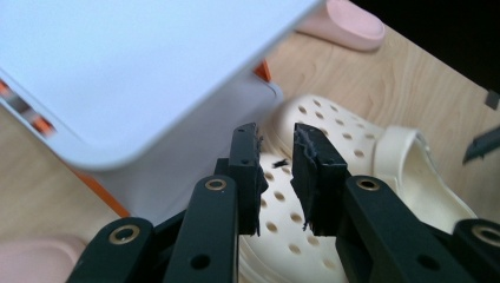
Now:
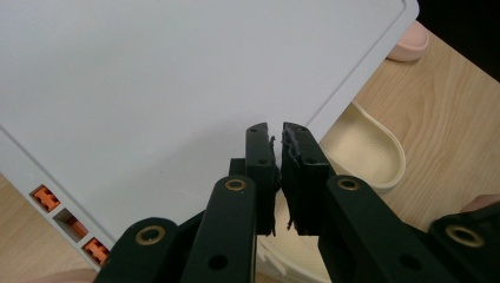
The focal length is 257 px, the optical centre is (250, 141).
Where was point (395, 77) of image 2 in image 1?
[357, 64]
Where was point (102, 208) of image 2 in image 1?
[51, 100]
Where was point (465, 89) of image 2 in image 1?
[422, 74]
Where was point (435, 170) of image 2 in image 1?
hidden
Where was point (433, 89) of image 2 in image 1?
[392, 74]
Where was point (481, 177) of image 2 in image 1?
[441, 149]
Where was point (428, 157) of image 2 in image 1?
hidden
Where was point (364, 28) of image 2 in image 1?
out of view
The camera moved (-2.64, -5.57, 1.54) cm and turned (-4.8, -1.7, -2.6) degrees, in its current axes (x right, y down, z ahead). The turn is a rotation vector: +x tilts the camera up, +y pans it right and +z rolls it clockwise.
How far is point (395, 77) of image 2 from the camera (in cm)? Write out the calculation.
Match in image 1: (357, 64)
Lens distortion: small
Corrected for the turn = (357, 64) rotated by (4.8, 1.7, 2.6) degrees = (373, 44)
Disparity in y = 44 - 77 = -33 px
Pixels from centre = 44 - 141 = -97 px
Depth = (focal length * move down - pixels from centre * move ahead) / disparity = (257 * (-5.57) - (-97) * 1.54) / (-33) = (-1431.49 - (-149.38)) / (-33) = -1282.11 / (-33) = 38.9 cm
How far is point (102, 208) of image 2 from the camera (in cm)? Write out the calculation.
Match in image 1: (51, 100)
Lens distortion: small
Corrected for the turn = (51, 100) rotated by (4.8, 1.7, 2.6) degrees = (62, 70)
Disparity in y = 70 - 208 = -138 px
Pixels from centre = 70 - 141 = -71 px
Depth = (focal length * move down - pixels from centre * move ahead) / disparity = (257 * (-5.57) - (-71) * 1.54) / (-138) = (-1431.49 - (-109.34)) / (-138) = -1322.15 / (-138) = 9.6 cm
